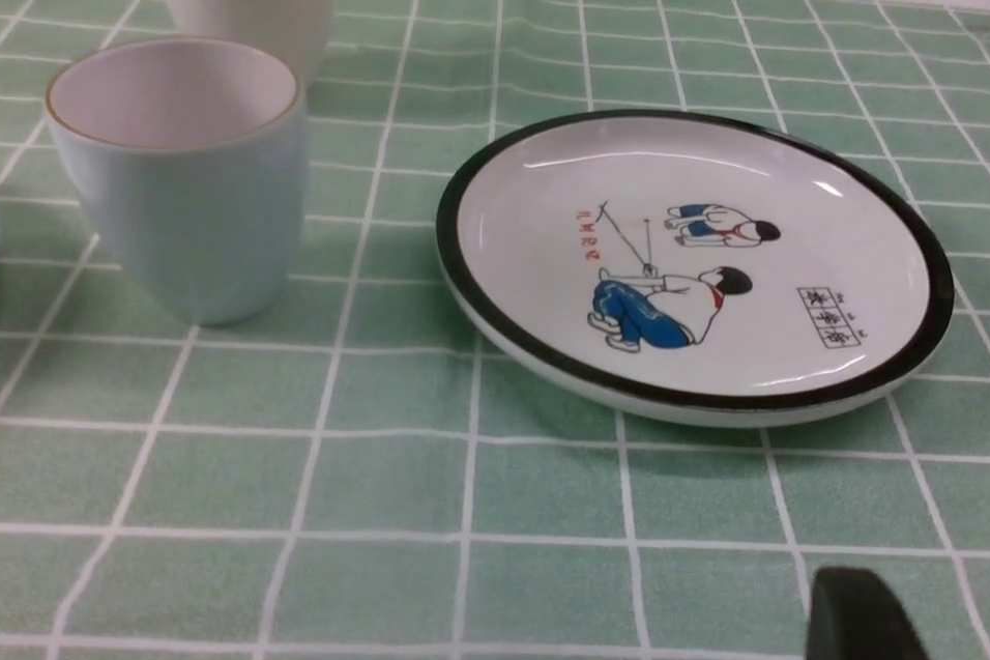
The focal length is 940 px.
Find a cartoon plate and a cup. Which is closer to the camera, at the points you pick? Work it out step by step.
Cartoon plate: pixel (691, 260), depth ≈ 37.4 cm
Cup: pixel (184, 176), depth ≈ 27.1 cm
Comparison: 27.1 < 37.4
Closer to the camera: cup
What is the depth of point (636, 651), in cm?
25.0
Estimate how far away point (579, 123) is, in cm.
40.7
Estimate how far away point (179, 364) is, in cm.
31.1
